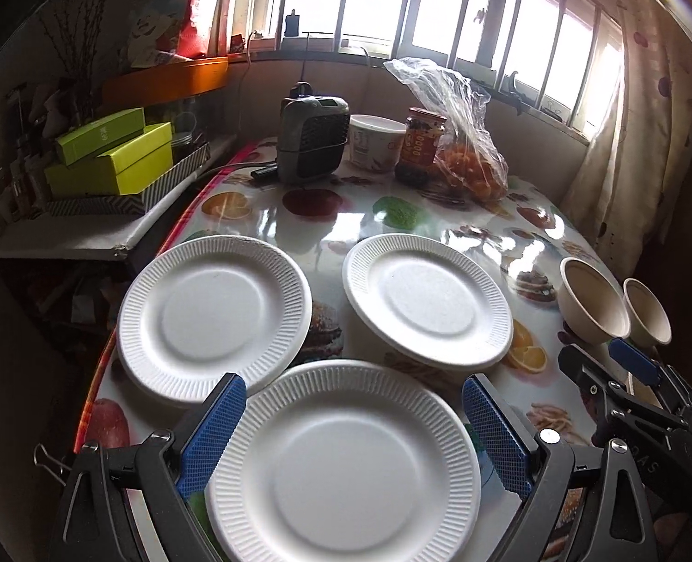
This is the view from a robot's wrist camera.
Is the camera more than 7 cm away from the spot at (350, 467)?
yes

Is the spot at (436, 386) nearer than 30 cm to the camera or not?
yes

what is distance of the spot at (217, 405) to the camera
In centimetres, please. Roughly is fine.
The depth is 8 cm.

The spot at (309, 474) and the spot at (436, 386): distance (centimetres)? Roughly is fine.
They're about 12 cm apart.

